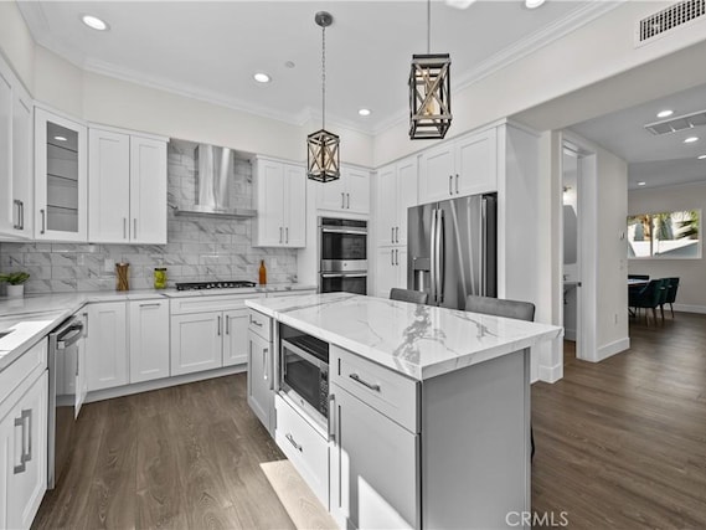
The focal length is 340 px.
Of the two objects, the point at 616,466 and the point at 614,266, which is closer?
the point at 616,466

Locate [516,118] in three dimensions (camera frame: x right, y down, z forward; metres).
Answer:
(1.43, -1.28, 2.93)

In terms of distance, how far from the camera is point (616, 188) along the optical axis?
14.4 ft

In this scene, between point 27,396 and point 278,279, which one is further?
point 278,279

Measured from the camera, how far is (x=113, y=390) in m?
3.14

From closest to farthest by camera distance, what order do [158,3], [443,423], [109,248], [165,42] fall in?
1. [443,423]
2. [158,3]
3. [165,42]
4. [109,248]

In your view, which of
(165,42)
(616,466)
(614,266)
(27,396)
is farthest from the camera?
(614,266)

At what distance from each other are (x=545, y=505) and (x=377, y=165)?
3.92m

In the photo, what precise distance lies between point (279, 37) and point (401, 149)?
1.84 m

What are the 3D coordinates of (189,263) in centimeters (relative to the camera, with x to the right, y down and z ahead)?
(-184, -1, 395)

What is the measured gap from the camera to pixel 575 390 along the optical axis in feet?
10.1

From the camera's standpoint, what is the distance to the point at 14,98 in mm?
2335

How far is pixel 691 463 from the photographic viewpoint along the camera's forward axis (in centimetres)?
195

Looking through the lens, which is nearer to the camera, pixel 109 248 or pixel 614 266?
pixel 109 248

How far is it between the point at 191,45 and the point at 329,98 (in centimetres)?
139

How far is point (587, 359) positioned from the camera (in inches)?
156

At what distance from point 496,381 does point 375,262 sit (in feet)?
11.2

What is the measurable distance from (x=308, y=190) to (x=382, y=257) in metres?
1.29

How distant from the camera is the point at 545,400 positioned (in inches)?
113

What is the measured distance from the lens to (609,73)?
2185 millimetres

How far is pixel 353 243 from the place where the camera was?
14.8 ft

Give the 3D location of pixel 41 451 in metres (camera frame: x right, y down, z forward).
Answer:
(-1.50, 0.90, 1.72)

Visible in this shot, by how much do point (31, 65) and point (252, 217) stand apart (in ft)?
6.98
